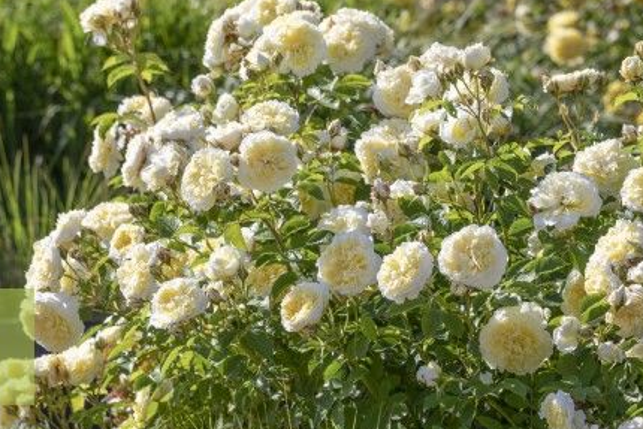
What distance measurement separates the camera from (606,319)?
5.41 metres

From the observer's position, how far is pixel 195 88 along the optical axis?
261 inches

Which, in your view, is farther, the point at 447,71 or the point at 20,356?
the point at 20,356

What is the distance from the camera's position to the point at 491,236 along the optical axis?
5.35 meters

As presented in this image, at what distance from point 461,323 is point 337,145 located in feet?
2.37

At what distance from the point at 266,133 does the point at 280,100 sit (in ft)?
2.42

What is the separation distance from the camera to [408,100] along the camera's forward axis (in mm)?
6110

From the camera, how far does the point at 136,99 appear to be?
6984mm

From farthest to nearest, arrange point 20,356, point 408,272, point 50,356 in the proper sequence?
point 20,356
point 50,356
point 408,272

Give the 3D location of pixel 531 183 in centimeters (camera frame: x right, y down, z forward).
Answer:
(41, -6, 599)

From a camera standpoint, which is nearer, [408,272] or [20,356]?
[408,272]

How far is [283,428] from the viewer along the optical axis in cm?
636

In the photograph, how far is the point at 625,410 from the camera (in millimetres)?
5528

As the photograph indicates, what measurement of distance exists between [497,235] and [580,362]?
0.27 m

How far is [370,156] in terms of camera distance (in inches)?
241

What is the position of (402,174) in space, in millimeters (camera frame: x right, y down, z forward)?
(165, -82, 6265)

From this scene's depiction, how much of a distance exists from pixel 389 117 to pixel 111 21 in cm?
82

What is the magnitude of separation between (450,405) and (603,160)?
0.61 m

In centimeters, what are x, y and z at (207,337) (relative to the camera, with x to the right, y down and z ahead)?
(-22, 24, 594)

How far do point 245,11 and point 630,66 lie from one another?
1.03 m

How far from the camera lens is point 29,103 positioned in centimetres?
1199

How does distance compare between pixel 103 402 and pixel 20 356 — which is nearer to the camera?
pixel 103 402

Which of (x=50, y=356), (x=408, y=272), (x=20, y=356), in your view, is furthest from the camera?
(x=20, y=356)
